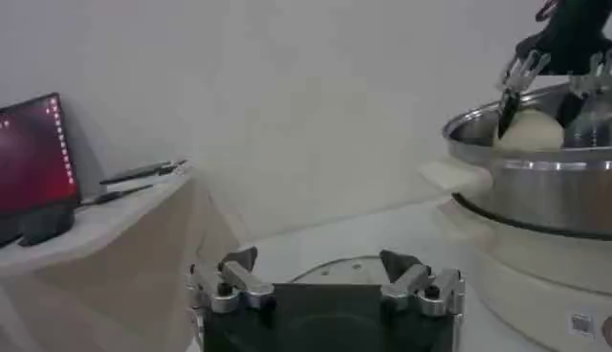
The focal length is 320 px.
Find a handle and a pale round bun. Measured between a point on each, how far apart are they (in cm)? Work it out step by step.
Handle: pixel (457, 177), depth ≈ 30.2 cm
Pale round bun: pixel (534, 133), depth ≈ 38.5 cm
Difference in the image plane ≈ 14.6 cm
Depth difference = 38.5 − 30.2 = 8.3 cm
Total distance = √(difference in the image plane² + depth difference²) = √(14.6² + 8.3²) = 16.8 cm
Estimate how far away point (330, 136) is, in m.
0.693
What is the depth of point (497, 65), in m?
0.609
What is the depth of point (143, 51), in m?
0.676
